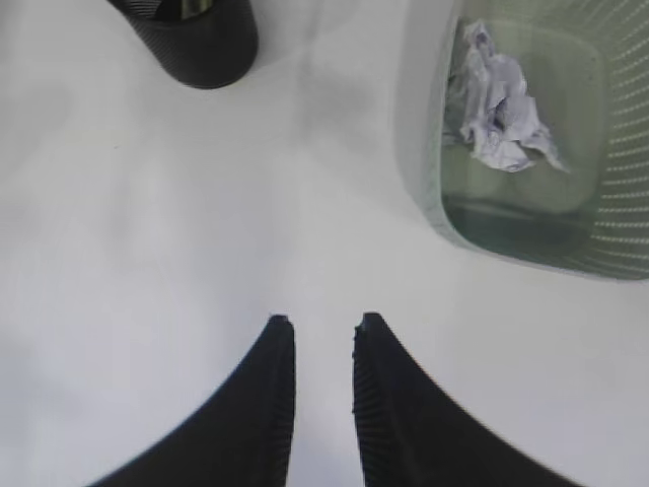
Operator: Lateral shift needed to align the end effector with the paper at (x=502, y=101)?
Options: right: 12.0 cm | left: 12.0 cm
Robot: right: 12.0 cm
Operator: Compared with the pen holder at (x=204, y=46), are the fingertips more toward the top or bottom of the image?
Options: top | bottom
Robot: bottom
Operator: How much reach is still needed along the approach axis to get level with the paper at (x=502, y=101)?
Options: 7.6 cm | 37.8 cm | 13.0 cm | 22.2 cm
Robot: 22.2 cm
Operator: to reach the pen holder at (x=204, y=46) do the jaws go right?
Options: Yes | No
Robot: No
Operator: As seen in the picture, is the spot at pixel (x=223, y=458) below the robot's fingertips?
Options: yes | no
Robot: yes
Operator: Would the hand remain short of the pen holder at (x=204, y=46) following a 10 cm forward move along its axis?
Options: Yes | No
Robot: Yes
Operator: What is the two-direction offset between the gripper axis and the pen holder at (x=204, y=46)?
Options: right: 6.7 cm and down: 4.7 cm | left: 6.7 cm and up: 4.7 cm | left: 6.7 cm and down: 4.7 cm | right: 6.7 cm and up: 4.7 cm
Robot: left: 6.7 cm and up: 4.7 cm
